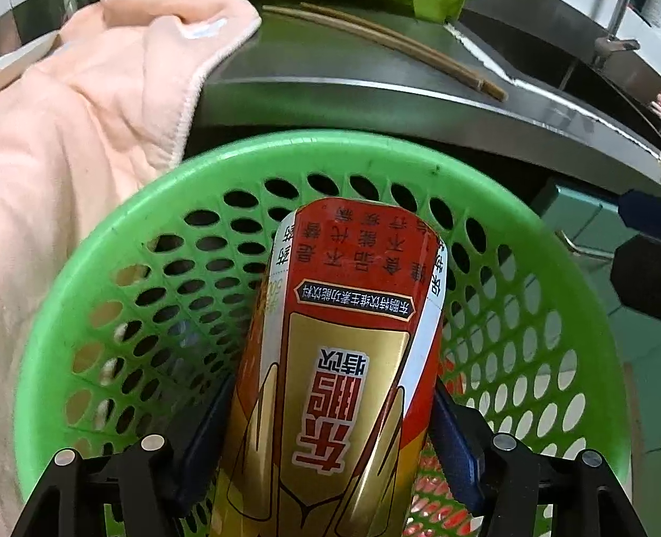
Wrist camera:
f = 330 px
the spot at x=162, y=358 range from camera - 17.7 centimeters
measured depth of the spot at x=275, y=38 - 18.9 centimeters
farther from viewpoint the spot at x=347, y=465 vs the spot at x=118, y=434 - the spot at x=118, y=434
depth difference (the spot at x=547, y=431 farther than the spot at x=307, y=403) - 5.2 centimeters
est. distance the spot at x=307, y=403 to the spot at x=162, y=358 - 13.8 centimeters
